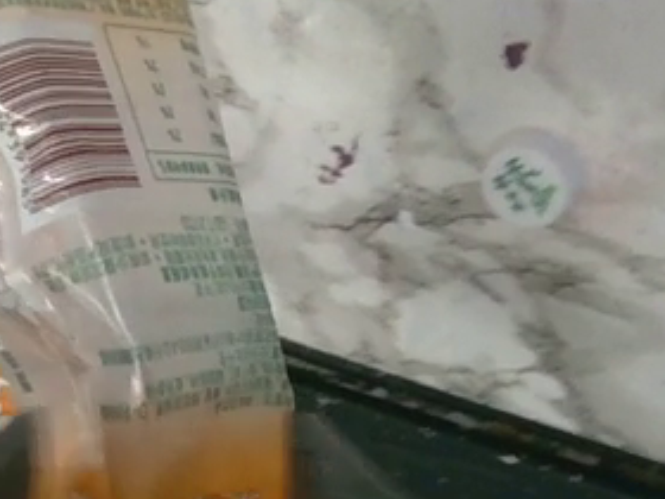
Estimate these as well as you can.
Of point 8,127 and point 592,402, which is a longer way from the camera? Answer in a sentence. Point 592,402 is further.
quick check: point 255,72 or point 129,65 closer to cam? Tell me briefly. Point 129,65, I think.
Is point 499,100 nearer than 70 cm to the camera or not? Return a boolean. true
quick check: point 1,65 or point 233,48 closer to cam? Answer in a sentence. It looks like point 1,65 is nearer.
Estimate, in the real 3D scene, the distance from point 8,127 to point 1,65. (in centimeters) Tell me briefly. Close to 1.0 cm.
